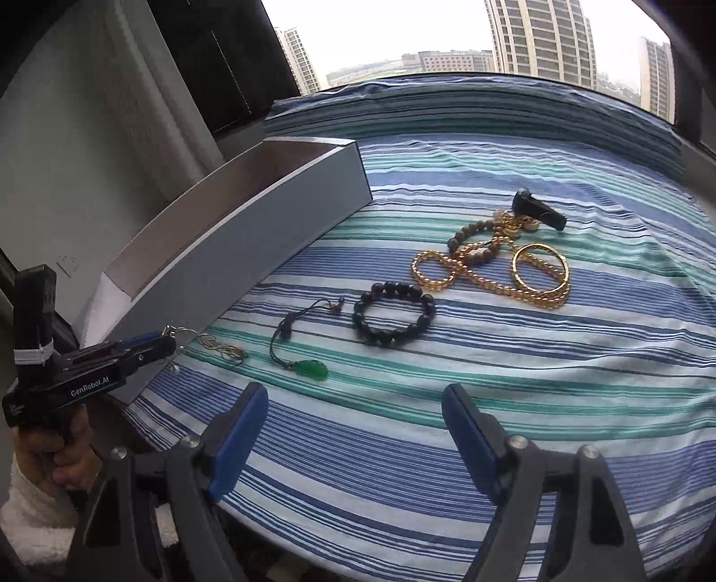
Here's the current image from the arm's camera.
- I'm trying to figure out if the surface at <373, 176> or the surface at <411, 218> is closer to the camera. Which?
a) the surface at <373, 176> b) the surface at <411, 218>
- b
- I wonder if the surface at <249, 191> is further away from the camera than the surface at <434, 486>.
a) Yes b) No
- a
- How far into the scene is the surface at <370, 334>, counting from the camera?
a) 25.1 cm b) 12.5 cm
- a
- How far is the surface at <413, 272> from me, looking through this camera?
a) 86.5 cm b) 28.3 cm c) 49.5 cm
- b
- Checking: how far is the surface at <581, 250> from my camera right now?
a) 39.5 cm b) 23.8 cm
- b
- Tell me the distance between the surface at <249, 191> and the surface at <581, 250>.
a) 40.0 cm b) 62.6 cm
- b
